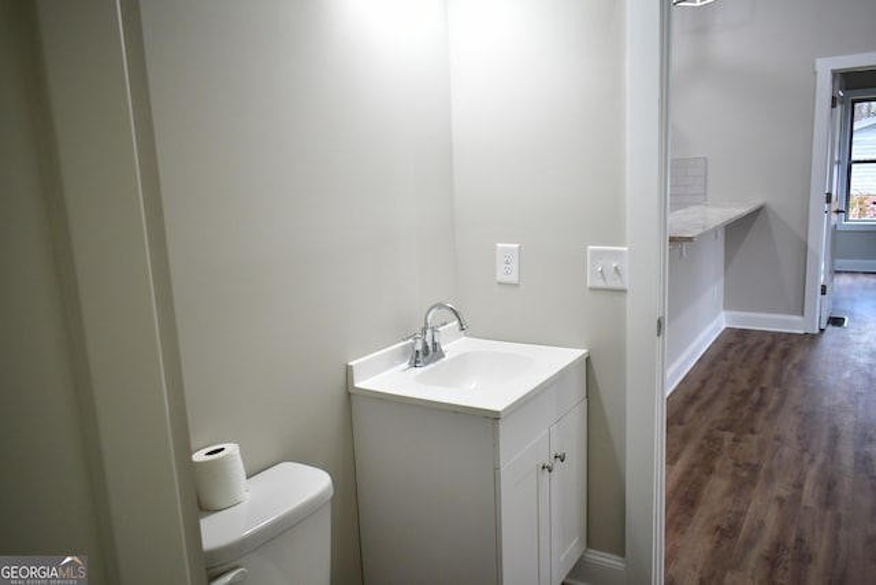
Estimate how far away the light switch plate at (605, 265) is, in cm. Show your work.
Edges: (607, 246), (607, 290)
Physical size ≈ 13.3 cm
Apparent size = 290 - 246 = 44 px
Focal length ≈ 650 px
Distance from the camera = focal length · physical size / apparent size = 650 · 13.3 / 44 = 196.5 cm
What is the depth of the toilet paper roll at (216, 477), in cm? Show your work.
Edges: (218, 444), (218, 511)
Physical size ≈ 14.2 cm
Apparent size = 511 - 444 = 67 px
Distance from the camera = focal length · physical size / apparent size = 650 · 14.2 / 67 = 137.8 cm
